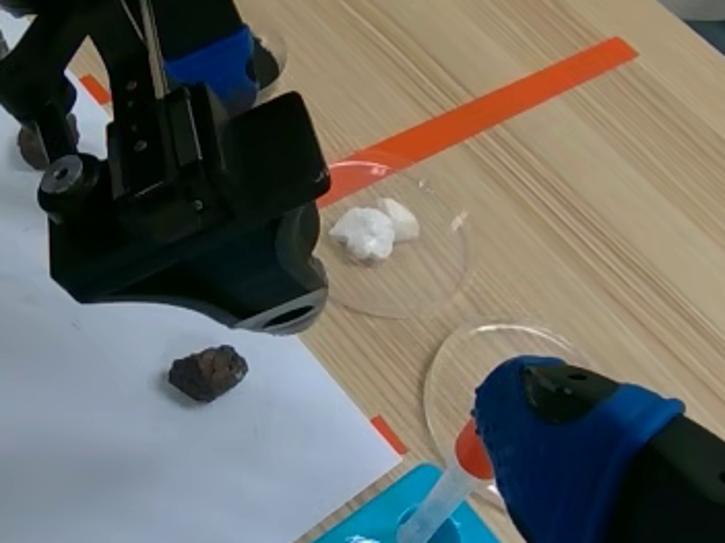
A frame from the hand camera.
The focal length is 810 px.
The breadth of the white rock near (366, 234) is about 1 inch.
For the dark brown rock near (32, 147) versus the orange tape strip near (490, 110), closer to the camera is the dark brown rock.
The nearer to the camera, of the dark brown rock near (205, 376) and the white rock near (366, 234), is the dark brown rock.
